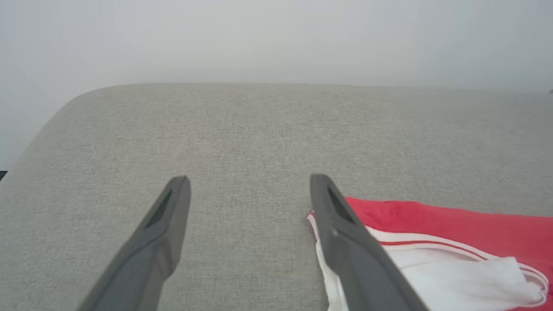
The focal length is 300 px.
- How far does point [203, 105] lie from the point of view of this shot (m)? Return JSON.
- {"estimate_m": 0.424}
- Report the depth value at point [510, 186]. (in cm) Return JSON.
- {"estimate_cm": 32.4}
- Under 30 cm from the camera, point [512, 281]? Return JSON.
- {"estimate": true}
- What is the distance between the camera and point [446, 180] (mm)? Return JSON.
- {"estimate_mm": 327}
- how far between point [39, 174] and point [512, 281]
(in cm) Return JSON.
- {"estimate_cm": 44.6}
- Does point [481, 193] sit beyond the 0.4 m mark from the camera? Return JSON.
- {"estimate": false}
